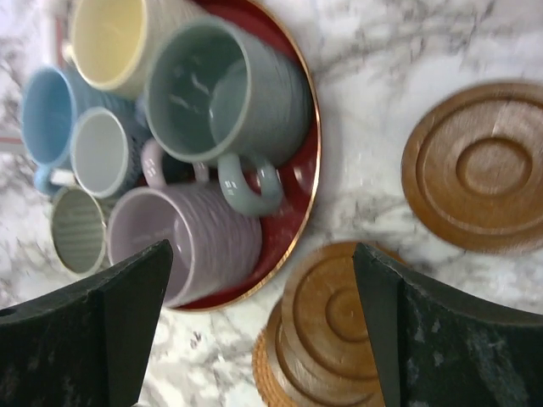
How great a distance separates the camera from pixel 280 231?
0.938ft

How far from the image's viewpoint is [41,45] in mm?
445

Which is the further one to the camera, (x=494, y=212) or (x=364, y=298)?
(x=494, y=212)

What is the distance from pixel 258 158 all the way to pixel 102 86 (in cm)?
13.6

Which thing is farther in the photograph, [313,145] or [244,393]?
[244,393]

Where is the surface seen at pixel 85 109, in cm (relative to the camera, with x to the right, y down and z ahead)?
(-15.9, -8.1, 27.8)

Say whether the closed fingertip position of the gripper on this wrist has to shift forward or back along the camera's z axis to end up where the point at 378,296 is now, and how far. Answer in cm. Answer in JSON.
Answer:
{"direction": "back", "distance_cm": 3.5}

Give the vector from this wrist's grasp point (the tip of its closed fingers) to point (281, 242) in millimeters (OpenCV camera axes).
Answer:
(12, 12, 136)

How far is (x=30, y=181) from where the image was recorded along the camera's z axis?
479mm

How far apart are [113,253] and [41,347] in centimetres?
21.3

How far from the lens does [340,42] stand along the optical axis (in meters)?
0.257

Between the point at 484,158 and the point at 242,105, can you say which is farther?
the point at 242,105

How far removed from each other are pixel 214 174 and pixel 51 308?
232 millimetres

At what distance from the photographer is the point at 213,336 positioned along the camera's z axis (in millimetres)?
336

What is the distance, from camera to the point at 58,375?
0.072 m

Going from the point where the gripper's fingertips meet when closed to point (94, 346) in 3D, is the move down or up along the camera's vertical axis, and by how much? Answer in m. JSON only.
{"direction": "down", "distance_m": 0.018}

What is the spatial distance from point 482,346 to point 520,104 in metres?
0.201

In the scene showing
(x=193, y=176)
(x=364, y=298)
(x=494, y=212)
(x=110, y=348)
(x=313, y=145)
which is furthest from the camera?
(x=193, y=176)

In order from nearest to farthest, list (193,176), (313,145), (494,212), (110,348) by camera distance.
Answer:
1. (110,348)
2. (494,212)
3. (313,145)
4. (193,176)

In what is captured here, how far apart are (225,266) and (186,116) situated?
12.2cm

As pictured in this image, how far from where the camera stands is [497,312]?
0.069 m

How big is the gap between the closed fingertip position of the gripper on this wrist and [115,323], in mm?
68

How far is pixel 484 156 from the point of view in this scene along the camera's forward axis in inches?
8.42

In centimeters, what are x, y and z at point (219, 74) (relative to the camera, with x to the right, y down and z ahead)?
(-4.5, -10.9, 27.3)

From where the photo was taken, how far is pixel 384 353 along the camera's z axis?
10.8 cm

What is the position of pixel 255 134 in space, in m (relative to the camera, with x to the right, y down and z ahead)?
(-0.012, -0.046, 0.215)

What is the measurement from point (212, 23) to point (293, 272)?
0.183 m
